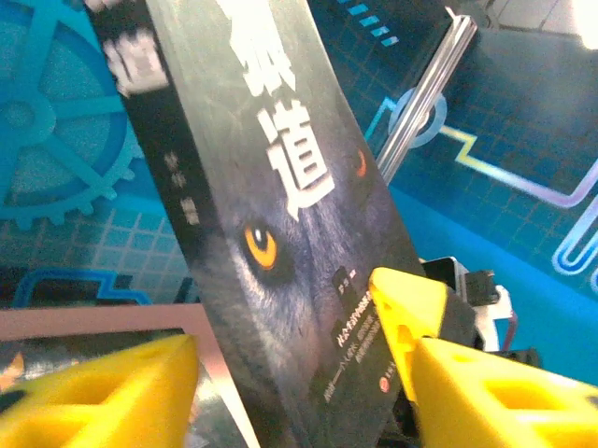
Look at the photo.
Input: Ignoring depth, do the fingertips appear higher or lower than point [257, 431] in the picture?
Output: Higher
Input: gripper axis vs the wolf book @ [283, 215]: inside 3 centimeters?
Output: Yes
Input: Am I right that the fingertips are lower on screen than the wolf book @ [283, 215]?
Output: Yes
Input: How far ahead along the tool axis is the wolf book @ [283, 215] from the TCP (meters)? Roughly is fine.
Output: 0.05 meters
